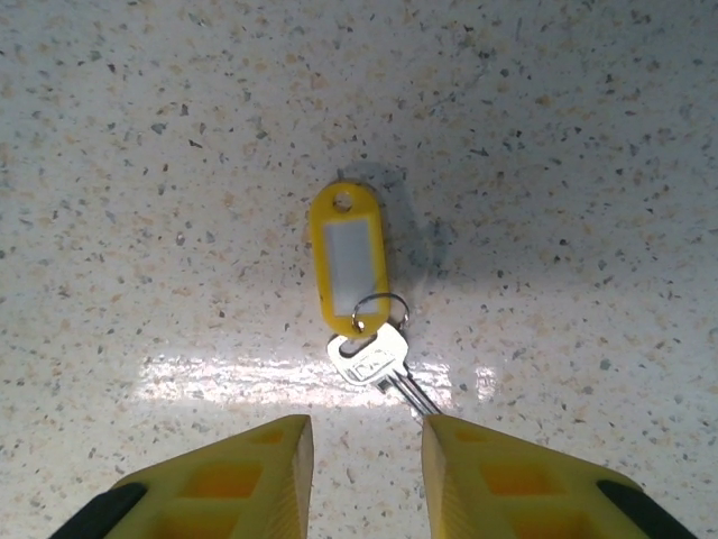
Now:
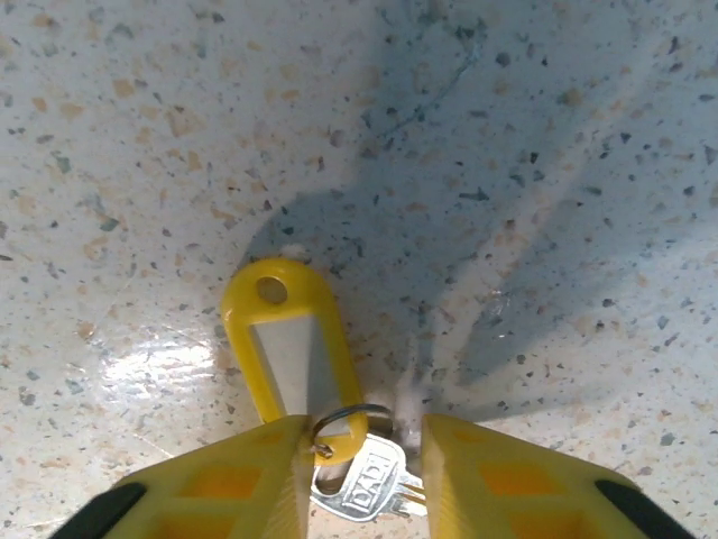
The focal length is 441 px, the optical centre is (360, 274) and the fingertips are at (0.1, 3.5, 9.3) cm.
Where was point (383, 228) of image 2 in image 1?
[420, 163]
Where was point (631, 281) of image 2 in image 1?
[579, 229]
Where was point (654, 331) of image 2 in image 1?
[596, 271]
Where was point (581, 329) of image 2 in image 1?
[544, 259]
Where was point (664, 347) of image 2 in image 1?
[603, 285]
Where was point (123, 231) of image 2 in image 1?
[268, 140]
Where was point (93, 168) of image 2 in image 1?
[262, 101]
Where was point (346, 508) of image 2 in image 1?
[349, 371]
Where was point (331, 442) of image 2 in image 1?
[364, 319]
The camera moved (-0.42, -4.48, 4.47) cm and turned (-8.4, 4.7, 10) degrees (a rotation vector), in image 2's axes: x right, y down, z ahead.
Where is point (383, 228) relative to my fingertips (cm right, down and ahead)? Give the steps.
Match in image 1: (420, 163)
Lens distortion: small
Corrected for the turn = (420, 163) rotated by (8.4, -4.7, -10) degrees = (359, 86)
Disparity in y = 86 - 228 = -142 px
Pixels from centre = 86 - 274 = -188 px
Depth = (focal length × move down - pixels from centre × move ahead) / disparity = (441 × (-4.48) - (-188) × 4.47) / (-142) = (-1975.68 - (-840.36)) / (-142) = -1135.32 / (-142) = 8.0 cm
Right of the camera = (x - centre x) × depth / focal length = (383 - 360) × 8.0 / 441 = 0.4 cm
Down from the camera = (y - centre y) × depth / focal length = (228 - 274) × 8.0 / 441 = -0.8 cm
Offset = (right, down, depth) - fingertips = (0.4, -0.8, 8.0) - (0.1, 3.5, 9.3) = (0.3, -4.3, -1.3) cm
If I closed now, would that point be between the fingertips? no
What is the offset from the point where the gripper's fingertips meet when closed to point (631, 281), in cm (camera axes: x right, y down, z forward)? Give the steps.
Match in image 1: (579, 229)
Lens distortion: small
Corrected for the turn = (579, 229) rotated by (8.4, -4.7, -10) degrees = (525, 131)
Disparity in y = 131 - 281 = -150 px
Pixels from centre = 131 - 274 = -143 px
Depth = (focal length × move down - pixels from centre × move ahead) / disparity = (441 × (-4.48) - (-143) × 4.47) / (-150) = (-1975.68 - (-639.21)) / (-150) = -1336.47 / (-150) = 8.9 cm
Right of the camera = (x - centre x) × depth / focal length = (631 - 360) × 8.9 / 441 = 5.5 cm
Down from the camera = (y - centre y) × depth / focal length = (281 - 274) × 8.9 / 441 = 0.1 cm
Offset = (right, down, depth) - fingertips = (5.5, 0.1, 8.9) - (0.1, 3.5, 9.3) = (5.4, -3.4, -0.4) cm
If I closed now, would that point be between the fingertips? no
